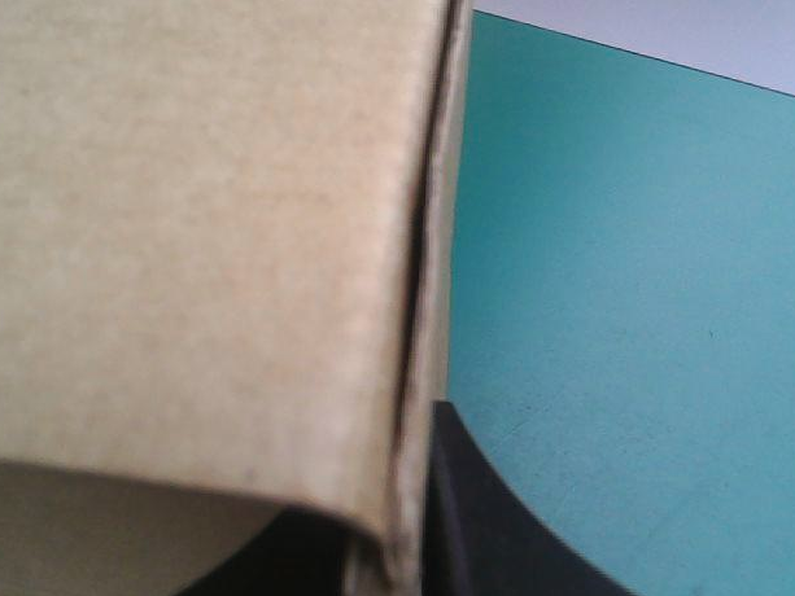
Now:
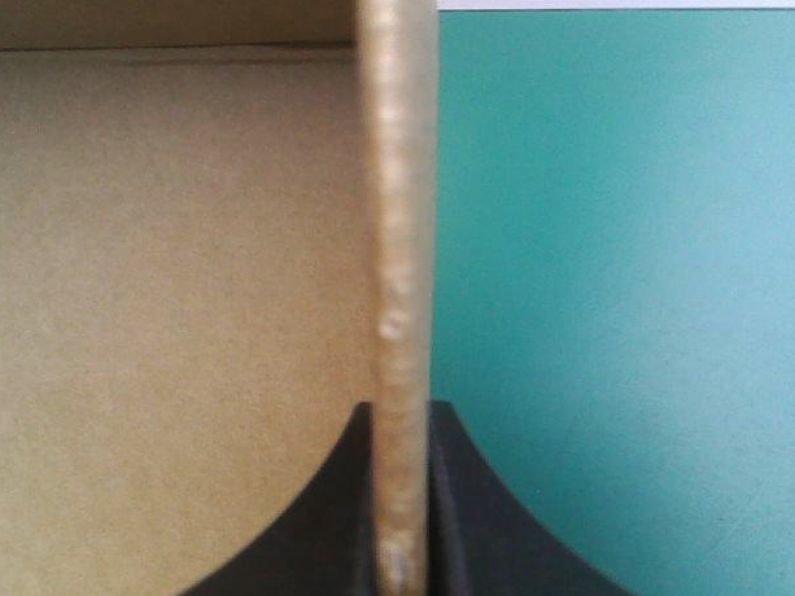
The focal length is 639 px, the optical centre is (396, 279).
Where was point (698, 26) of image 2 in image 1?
[589, 60]
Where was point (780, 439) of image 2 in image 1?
[575, 354]
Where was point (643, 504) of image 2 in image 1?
[462, 385]
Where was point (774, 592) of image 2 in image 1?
[545, 460]
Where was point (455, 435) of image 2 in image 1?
on the gripper
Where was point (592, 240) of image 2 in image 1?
[471, 189]
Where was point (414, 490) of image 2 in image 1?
moved
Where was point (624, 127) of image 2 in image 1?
[517, 115]
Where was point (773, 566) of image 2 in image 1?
[549, 441]
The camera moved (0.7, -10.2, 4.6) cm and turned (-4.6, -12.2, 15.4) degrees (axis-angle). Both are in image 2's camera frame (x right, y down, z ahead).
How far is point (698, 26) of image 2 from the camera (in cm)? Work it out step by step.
Match in image 1: (589, 60)
Lens distortion: small
Corrected for the turn = (589, 60) rotated by (4.6, 12.2, -15.4) degrees = (675, -89)
Parallax in y = -89 - 26 = -115 px
Pixels from centre = -89 - 279 = -368 px
Depth = (focal length * move down - pixels from centre * move ahead) / parallax = (639 * (-10.2) - (-368) * 4.6) / (-115) = (-6517.8 - (-1692.8)) / (-115) = -4825 / (-115) = 42.0 cm
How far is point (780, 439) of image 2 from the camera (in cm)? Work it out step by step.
Match in image 1: (575, 354)
Lens distortion: small
Corrected for the turn = (575, 354) rotated by (4.6, 12.2, -15.4) degrees = (739, 233)
Parallax in y = 233 - 439 = -206 px
Pixels from centre = 233 - 279 = -46 px
Depth = (focal length * move down - pixels from centre * move ahead) / parallax = (639 * (-10.2) - (-46) * 4.6) / (-206) = (-6517.8 - (-211.6)) / (-206) = -6306.2 / (-206) = 30.6 cm
